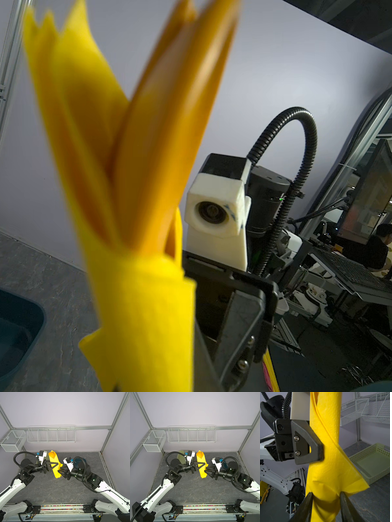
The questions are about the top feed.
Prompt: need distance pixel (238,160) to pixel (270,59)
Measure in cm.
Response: That's roughly 63.9 centimetres.

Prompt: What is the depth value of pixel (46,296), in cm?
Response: I'd estimate 53.4 centimetres.

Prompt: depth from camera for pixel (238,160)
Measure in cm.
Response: Roughly 15.0 centimetres from the viewpoint.

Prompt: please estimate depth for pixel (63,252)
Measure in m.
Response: It's roughly 0.704 metres from the lens.

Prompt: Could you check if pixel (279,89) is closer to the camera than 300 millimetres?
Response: No

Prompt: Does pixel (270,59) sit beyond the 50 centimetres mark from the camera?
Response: Yes

